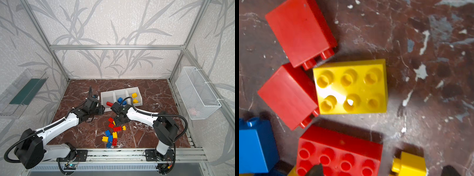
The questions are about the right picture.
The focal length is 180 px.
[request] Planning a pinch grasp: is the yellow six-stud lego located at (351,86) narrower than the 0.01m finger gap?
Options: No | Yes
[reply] No
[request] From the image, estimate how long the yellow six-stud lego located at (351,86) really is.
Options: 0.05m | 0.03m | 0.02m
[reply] 0.05m
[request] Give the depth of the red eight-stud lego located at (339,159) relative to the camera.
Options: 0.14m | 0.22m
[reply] 0.14m
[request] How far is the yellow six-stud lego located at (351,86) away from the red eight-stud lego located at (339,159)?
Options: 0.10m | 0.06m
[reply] 0.06m
